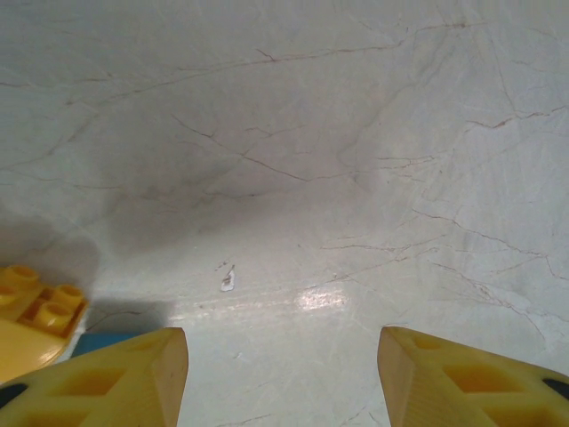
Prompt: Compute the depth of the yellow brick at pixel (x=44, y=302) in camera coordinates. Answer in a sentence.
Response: The distance between the camera and the yellow brick at pixel (x=44, y=302) comes out to 0.113 m.

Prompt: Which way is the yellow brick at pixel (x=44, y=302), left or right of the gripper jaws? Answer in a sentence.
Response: Horizontally, the yellow brick at pixel (x=44, y=302) is offset from the gripper to the left.

